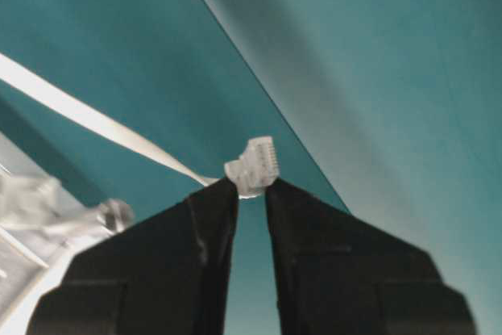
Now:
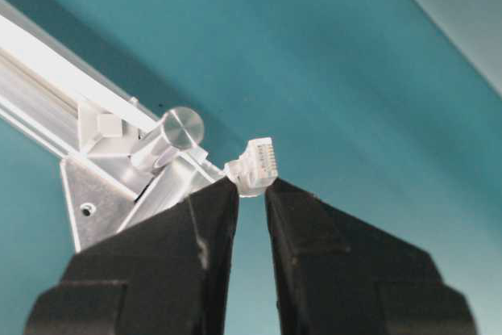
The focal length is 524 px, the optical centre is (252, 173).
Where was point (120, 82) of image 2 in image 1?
[29, 156]
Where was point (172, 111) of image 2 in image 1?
[111, 203]
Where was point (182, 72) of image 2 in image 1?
[86, 151]
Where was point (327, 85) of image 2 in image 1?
[206, 172]
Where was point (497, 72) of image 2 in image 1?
[333, 172]
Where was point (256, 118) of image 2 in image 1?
[146, 196]
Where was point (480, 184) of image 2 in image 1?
hidden
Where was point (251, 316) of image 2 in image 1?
out of view
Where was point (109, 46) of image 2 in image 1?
[22, 121]
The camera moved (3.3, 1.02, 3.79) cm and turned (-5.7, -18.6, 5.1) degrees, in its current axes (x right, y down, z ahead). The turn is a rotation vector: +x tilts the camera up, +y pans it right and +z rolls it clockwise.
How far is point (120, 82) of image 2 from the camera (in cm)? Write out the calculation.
Match in image 1: (29, 156)
Lens distortion: small
Without the rotation = (29, 156) rotated by (5.7, 18.6, -5.1) degrees = (208, 118)
Disparity in x = 208 − 120 = 88 px
Pixels from centre = 208 − 252 = -44 px
Depth = (focal length × move right − pixels from centre × move ahead) / disparity = (524 × 3.3 − (-44) × 3.79) / 88 = (1729.2 − (-166.76)) / 88 = 1895.96 / 88 = 21.5 cm
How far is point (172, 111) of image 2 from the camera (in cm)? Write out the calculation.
Match in image 1: (111, 203)
Lens distortion: small
Without the rotation = (111, 203) rotated by (5.7, 18.6, -5.1) degrees = (285, 155)
Disparity in x = 285 − 172 = 113 px
Pixels from centre = 285 − 252 = 33 px
Depth = (focal length × move right − pixels from centre × move ahead) / disparity = (524 × 3.3 − 33 × 3.79) / 113 = (1729.2 − 125.07) / 113 = 1604.13 / 113 = 14.2 cm
